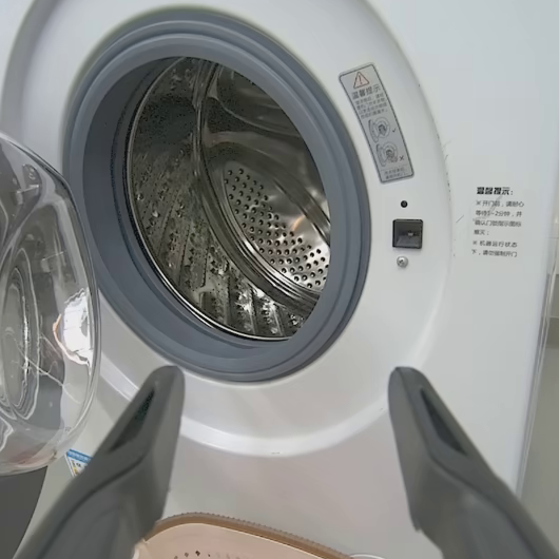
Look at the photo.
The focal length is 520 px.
the washing machine at pixel column 282, row 80 observed depth:
382 mm
the small printed notice at pixel column 497, row 205 maximum length:
46 mm
the small printed notice at pixel column 497, row 205 z-depth:
333 mm
